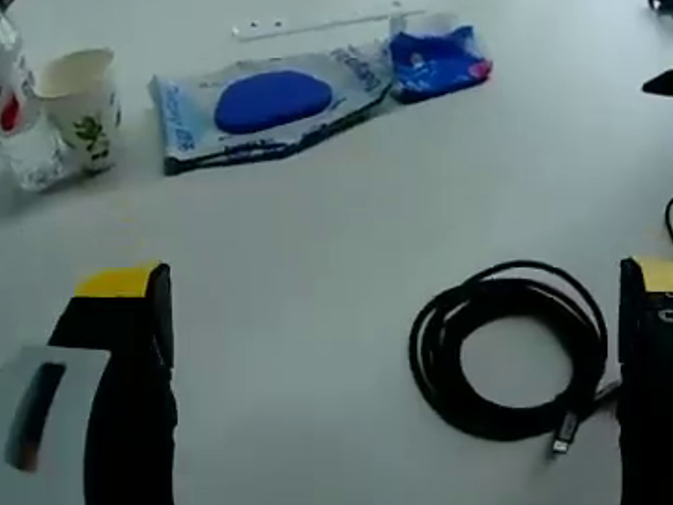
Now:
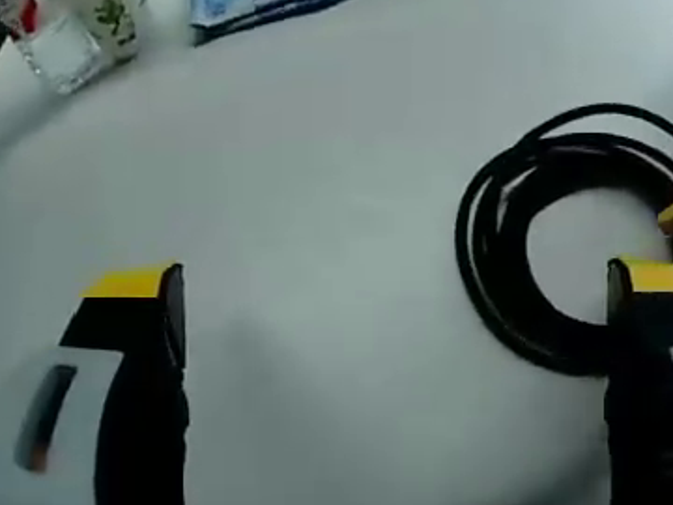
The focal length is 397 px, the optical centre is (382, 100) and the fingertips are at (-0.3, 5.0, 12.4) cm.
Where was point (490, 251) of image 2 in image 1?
[435, 361]
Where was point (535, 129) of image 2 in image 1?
[468, 279]
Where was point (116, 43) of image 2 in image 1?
[90, 157]
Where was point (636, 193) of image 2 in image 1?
[549, 326]
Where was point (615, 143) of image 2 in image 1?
[531, 285]
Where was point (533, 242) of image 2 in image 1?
[465, 354]
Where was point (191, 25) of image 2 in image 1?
[165, 155]
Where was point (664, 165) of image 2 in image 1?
[572, 308]
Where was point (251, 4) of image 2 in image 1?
[219, 144]
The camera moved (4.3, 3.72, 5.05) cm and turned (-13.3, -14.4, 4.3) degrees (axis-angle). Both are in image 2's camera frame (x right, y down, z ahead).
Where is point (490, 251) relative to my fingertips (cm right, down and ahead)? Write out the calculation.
Same point in image 1: (435, 361)
Lens distortion: too large to triangulate
Depth by eye ≈ 14.0 cm
Right of the camera ≈ 4.1 cm
Down from the camera ≈ 5.8 cm
From the fingertips = (right, down, depth) - fingertips = (4.1, 5.8, 14.0) - (-0.3, 5.0, 12.4) = (4.4, 0.8, 1.6) cm
Is that point where the fingertips would close? no
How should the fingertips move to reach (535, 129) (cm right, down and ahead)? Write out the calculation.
Same point in image 1: (468, 279)
Lens distortion: too large to triangulate
Depth by eye ≈ 17.0 cm
Right of the camera ≈ 6.9 cm
Down from the camera ≈ 1.3 cm
From the fingertips = (right, down, depth) - fingertips = (6.9, 1.3, 17.0) - (-0.3, 5.0, 12.4) = (7.2, -3.7, 4.6) cm
Is that point where the fingertips would close? no
